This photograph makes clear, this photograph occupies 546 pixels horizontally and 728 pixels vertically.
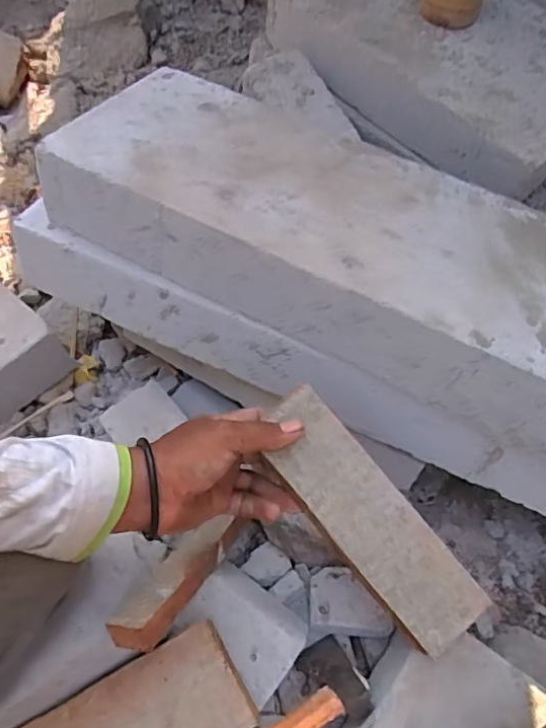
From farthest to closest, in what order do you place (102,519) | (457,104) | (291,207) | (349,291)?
(457,104) → (291,207) → (349,291) → (102,519)

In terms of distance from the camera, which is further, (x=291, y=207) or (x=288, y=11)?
(x=288, y=11)

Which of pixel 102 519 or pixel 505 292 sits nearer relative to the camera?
pixel 102 519

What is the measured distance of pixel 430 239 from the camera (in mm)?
490

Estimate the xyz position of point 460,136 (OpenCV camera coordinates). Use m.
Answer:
(0.206, -0.248, 0.678)

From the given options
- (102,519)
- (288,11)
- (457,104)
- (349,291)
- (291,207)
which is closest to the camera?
(102,519)

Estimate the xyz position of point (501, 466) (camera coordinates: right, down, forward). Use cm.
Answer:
(19.2, 9.1, 49.1)

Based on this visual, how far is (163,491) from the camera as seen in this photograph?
368 mm

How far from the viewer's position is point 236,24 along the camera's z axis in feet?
3.535

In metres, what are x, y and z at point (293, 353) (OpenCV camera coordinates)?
(0.016, -0.006, 0.504)

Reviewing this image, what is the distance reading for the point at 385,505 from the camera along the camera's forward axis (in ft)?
1.432

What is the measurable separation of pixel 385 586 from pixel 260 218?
308 millimetres

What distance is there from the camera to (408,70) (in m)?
0.680

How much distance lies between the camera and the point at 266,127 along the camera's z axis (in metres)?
0.568

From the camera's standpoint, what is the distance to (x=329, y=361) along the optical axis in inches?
19.35

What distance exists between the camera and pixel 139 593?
43.9 centimetres

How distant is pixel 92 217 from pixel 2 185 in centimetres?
46.5

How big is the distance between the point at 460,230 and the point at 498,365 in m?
0.142

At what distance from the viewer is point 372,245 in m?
0.474

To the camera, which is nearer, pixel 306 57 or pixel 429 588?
pixel 429 588

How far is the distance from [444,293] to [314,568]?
29.7 centimetres

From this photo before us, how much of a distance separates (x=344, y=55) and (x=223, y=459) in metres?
0.546

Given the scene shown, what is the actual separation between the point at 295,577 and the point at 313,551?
0.032m
